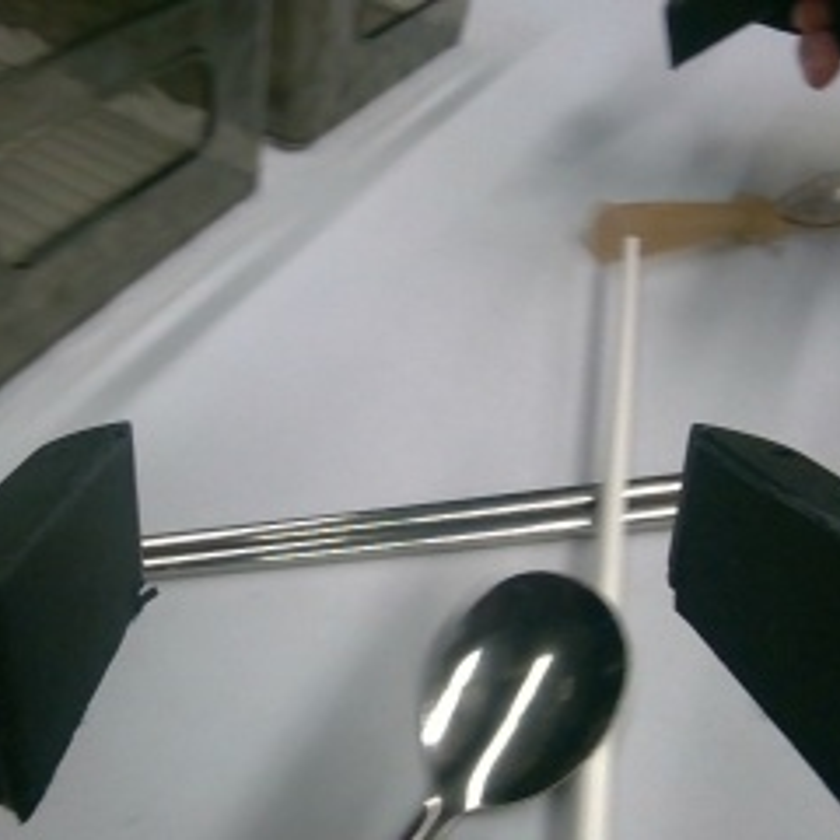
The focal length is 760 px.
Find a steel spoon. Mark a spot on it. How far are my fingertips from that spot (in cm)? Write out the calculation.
Where the fingertips would meet: at (404, 469), depth ≈ 11.4 cm
Steel spoon: at (526, 673), depth ≈ 15.7 cm
Ahead = object depth − fingertip depth = 15.7 − 11.4 = 4.3 cm
Right of the fingertips ≈ 2.9 cm
Down from the fingertips ≈ 4.5 cm
Total distance = √(ahead² + right² + down²) = √(4.3² + 2.9² + 4.5²) = 6.9 cm
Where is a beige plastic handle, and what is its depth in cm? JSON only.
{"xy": [670, 225], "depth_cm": 27.1}
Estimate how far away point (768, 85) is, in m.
0.383
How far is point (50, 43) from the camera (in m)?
0.301
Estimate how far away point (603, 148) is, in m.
0.324
